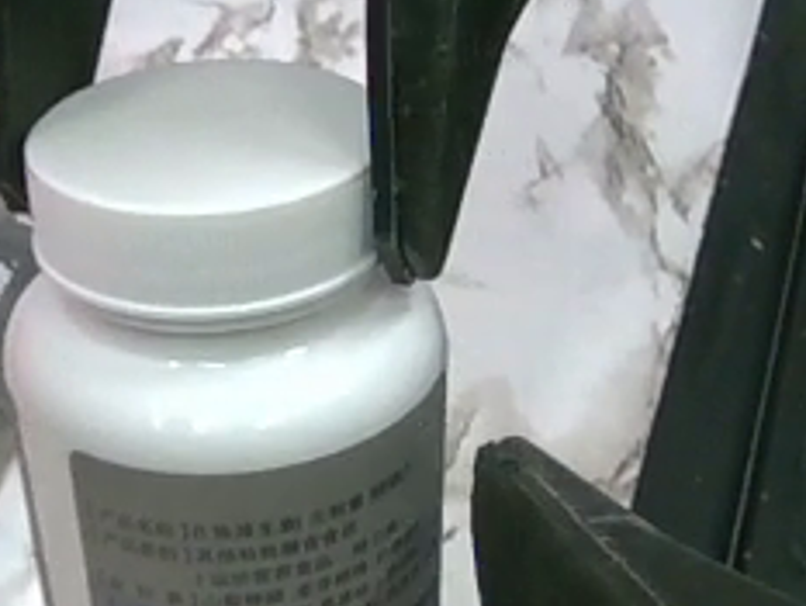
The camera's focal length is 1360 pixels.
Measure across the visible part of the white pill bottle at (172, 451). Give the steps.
Physical size: about 4.7 cm
Opposite edges: (22, 451), (444, 451)
Apparent size = 444 - 22 = 422 px
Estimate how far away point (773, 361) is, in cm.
45.9
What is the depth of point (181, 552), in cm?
14.3
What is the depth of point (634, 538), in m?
0.111
